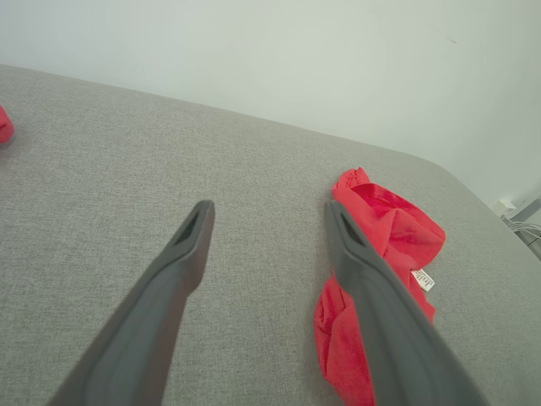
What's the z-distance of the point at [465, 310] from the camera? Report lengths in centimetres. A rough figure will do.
30 cm
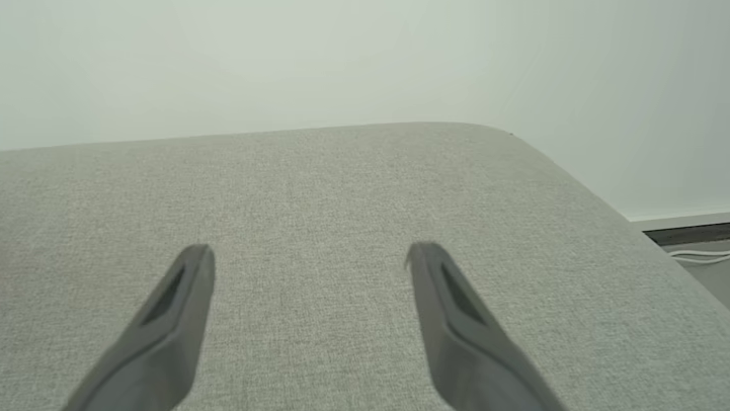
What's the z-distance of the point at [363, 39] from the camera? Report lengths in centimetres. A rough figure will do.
61 cm
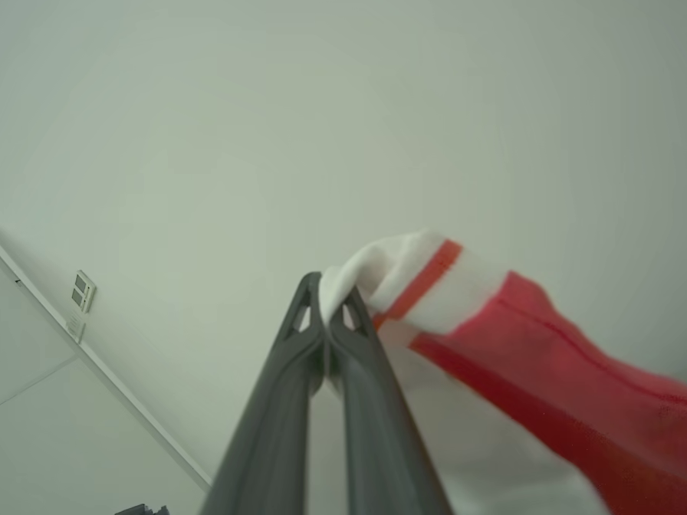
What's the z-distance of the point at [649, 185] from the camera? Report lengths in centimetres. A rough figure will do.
48 cm
